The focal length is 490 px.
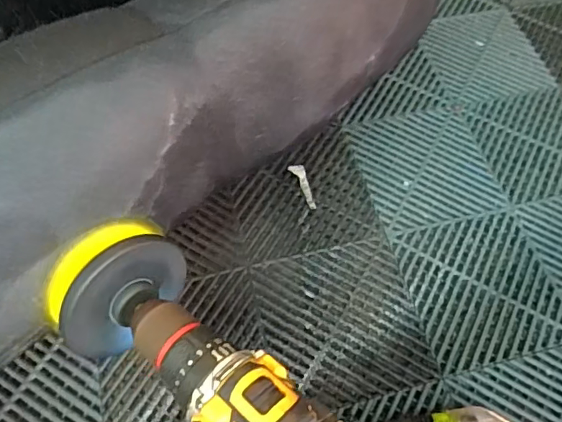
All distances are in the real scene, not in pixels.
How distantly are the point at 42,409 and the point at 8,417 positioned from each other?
0.124 feet

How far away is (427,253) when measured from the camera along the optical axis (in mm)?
670

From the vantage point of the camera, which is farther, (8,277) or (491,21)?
(491,21)

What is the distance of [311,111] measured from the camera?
455mm

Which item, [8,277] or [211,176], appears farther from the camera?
[211,176]

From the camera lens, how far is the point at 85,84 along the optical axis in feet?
0.998

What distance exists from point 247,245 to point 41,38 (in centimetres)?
39.8

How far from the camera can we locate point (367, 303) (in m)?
0.635

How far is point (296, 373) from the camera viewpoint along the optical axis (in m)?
0.591

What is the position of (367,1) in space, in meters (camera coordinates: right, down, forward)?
(0.077, -0.186, 0.435)

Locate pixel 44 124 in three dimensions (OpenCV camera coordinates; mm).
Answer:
(-142, -52, 293)

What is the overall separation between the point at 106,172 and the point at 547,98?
0.760 meters

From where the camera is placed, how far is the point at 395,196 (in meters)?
0.712

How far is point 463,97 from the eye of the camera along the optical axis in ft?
2.663

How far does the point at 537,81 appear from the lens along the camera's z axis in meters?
0.834

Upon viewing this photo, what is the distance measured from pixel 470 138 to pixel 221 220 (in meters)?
0.412

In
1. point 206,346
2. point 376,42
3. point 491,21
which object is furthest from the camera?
point 491,21

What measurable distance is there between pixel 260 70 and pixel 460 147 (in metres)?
0.479

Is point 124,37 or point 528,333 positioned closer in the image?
point 124,37

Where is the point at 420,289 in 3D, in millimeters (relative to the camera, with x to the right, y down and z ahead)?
(184, 104, 644)

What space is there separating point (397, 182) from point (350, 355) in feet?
0.874

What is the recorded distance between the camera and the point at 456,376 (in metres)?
0.593

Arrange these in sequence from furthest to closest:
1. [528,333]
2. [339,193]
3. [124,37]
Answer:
[339,193]
[528,333]
[124,37]
